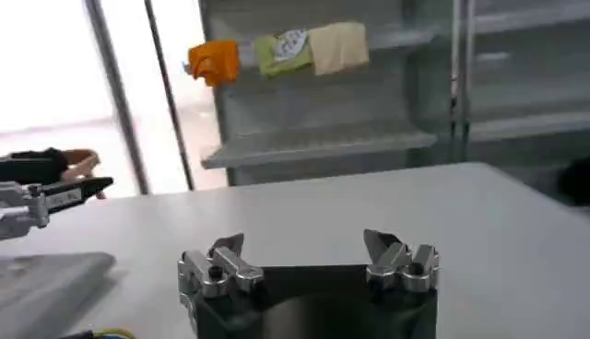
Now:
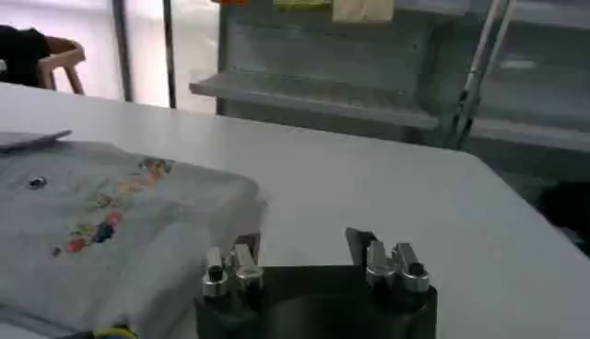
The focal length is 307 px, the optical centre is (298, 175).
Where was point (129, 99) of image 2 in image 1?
[146, 193]
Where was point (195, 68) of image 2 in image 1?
[203, 146]
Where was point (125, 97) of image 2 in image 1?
[141, 191]
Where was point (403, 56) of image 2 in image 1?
[386, 88]
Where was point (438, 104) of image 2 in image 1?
[432, 121]
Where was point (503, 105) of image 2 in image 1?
[493, 106]
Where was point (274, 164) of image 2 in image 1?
[305, 215]
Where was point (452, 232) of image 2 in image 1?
[481, 235]
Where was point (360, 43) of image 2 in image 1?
[345, 86]
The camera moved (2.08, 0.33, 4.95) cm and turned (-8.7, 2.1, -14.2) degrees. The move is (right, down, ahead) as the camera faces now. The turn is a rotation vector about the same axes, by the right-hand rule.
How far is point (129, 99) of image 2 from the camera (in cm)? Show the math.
In image 1: (146, 193)
Lens distortion: small
Without the rotation = (146, 193) rotated by (8.7, -2.1, 14.2) degrees = (136, 106)
Shift in x = 136 - 129 = 7 px, too small to triangulate
Depth by eye ≈ 189.8 cm
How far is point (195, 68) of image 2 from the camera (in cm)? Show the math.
In image 1: (203, 146)
Lens distortion: small
Without the rotation = (203, 146) rotated by (8.7, -2.1, 14.2) degrees = (204, 73)
Shift in x = 204 - 195 = 9 px, too small to triangulate
Depth by eye ≈ 170.3 cm
